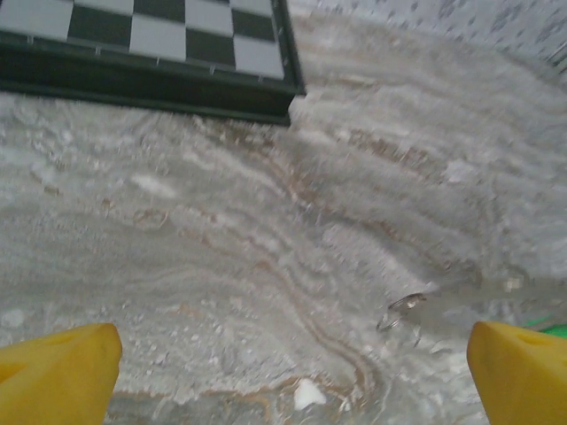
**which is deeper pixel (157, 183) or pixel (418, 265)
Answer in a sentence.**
As for pixel (157, 183) and pixel (418, 265), the farther away is pixel (418, 265).

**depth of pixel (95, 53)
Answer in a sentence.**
The z-distance from the camera to pixel (95, 53) is 24.0 centimeters.

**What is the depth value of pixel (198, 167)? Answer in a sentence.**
Along the camera's viewing axis, pixel (198, 167) is 27.4 centimeters out.

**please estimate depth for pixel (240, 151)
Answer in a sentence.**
Pixel (240, 151) is at a depth of 29.4 centimeters.

